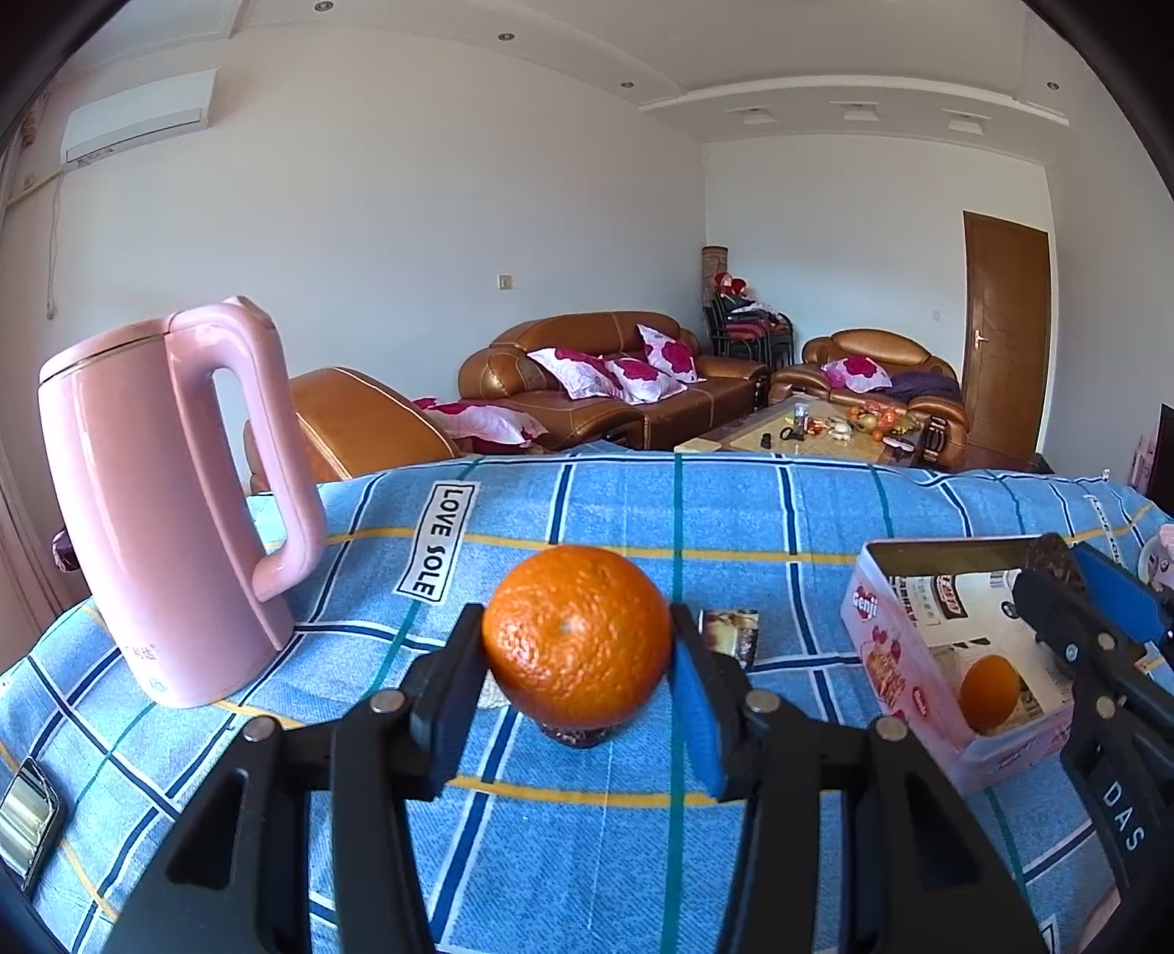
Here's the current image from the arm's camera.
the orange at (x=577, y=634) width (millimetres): 43
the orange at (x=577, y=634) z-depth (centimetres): 9.4
